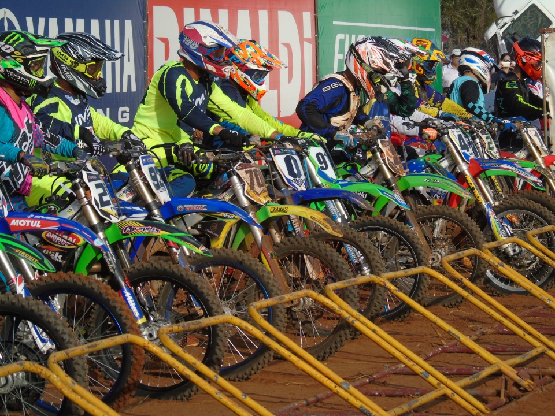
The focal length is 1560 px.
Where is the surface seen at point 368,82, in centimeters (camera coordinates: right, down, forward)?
(79, -109, 1345)

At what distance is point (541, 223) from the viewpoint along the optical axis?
12.7 m

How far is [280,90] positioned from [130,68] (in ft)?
7.81

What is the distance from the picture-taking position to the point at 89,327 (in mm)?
7730

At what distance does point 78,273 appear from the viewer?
7.31 meters

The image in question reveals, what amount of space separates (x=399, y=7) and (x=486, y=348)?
37.2 feet

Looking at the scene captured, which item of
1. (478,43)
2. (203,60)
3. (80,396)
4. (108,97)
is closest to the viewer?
(80,396)

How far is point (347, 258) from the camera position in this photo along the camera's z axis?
10.5 m

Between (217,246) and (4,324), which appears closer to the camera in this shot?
(4,324)

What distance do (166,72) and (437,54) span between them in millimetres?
5629

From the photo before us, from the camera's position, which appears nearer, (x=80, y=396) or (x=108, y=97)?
(x=80, y=396)

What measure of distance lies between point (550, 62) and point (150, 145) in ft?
26.5

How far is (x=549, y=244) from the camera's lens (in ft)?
42.3

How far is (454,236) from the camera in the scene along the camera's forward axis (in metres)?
11.9

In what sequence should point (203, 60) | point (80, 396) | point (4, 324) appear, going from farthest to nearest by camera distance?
point (203, 60) > point (4, 324) > point (80, 396)

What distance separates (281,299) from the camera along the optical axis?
6.92m

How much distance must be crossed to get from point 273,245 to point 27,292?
278 cm

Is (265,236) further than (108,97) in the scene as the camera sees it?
No

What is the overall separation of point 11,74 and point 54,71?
217 centimetres

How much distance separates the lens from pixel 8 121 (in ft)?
28.7

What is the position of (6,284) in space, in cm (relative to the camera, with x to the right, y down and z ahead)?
(-123, 35, 707)

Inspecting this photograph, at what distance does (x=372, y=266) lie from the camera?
9.86m

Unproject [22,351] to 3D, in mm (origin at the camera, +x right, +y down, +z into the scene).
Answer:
(-1105, 622, 6734)
